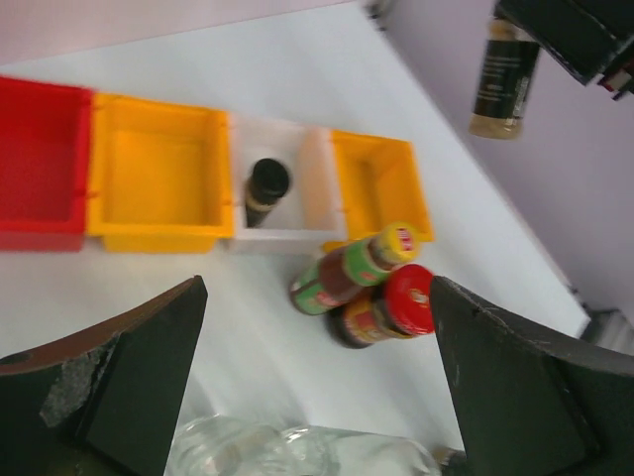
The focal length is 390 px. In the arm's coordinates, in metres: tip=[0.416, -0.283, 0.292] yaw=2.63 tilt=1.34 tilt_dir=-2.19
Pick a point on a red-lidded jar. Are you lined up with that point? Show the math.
Red-lidded jar: at (392, 309)
Where the gripper would land if lowered vertically: (204, 368)
Error right in the image: about 0.138 m
Error up in the image: about 0.041 m
Image right, in the arm's axes = (cos(yaw), sin(yaw)) = (cos(2.63), sin(2.63)) = (-0.872, 0.490)
Image up, in the arm's axes = (-sin(yaw), cos(yaw)) = (-0.490, -0.872)
Move = error right * image right + error up * image up = 0.138 * (-0.872, 0.490) + 0.041 * (-0.490, -0.872) = (-0.140, 0.032) m
Target = tip + move = (0.416, -0.283) + (-0.140, 0.032) = (0.276, -0.251) m
Length of the move = sqrt((-0.140)^2 + 0.032^2) = 0.144 m
Lined up (within 0.02 m)? 0.144 >= 0.02, so no
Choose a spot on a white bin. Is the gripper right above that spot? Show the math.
White bin: at (307, 218)
Where the gripper would land if lowered vertically: (204, 368)
Error right in the image: about 0.101 m
Error up in the image: about 0.178 m
Image right, in the arm's axes = (cos(yaw), sin(yaw)) = (cos(2.63), sin(2.63)) = (-0.872, 0.490)
Image up, in the arm's axes = (-sin(yaw), cos(yaw)) = (-0.490, -0.872)
Move = error right * image right + error up * image up = 0.101 * (-0.872, 0.490) + 0.178 * (-0.490, -0.872) = (-0.175, -0.106) m
Target = tip + move = (0.416, -0.283) + (-0.175, -0.106) = (0.241, -0.389) m
Length of the move = sqrt((-0.175)^2 + (-0.106)^2) = 0.205 m
Lined up (within 0.02 m)? 0.205 >= 0.02, so no
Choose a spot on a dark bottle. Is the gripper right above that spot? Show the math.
Dark bottle: at (267, 185)
Where the gripper would land if lowered vertically: (204, 368)
Error right in the image: about 0.023 m
Error up in the image: about 0.151 m
Image right, in the arm's axes = (cos(yaw), sin(yaw)) = (cos(2.63), sin(2.63)) = (-0.872, 0.490)
Image up, in the arm's axes = (-sin(yaw), cos(yaw)) = (-0.490, -0.872)
Move = error right * image right + error up * image up = 0.023 * (-0.872, 0.490) + 0.151 * (-0.490, -0.872) = (-0.094, -0.120) m
Target = tip + move = (0.416, -0.283) + (-0.094, -0.120) = (0.322, -0.403) m
Length of the move = sqrt((-0.094)^2 + (-0.120)^2) = 0.152 m
Lined up (within 0.02 m)? 0.152 >= 0.02, so no
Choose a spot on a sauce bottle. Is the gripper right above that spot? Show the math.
Sauce bottle: at (358, 267)
Where the gripper would land if lowered vertically: (204, 368)
Error right in the image: about 0.098 m
Error up in the image: about 0.071 m
Image right, in the arm's axes = (cos(yaw), sin(yaw)) = (cos(2.63), sin(2.63)) = (-0.872, 0.490)
Image up, in the arm's axes = (-sin(yaw), cos(yaw)) = (-0.490, -0.872)
Move = error right * image right + error up * image up = 0.098 * (-0.872, 0.490) + 0.071 * (-0.490, -0.872) = (-0.120, -0.014) m
Target = tip + move = (0.416, -0.283) + (-0.120, -0.014) = (0.296, -0.297) m
Length of the move = sqrt((-0.120)^2 + (-0.014)^2) = 0.121 m
Lined up (within 0.02 m)? 0.121 >= 0.02, so no
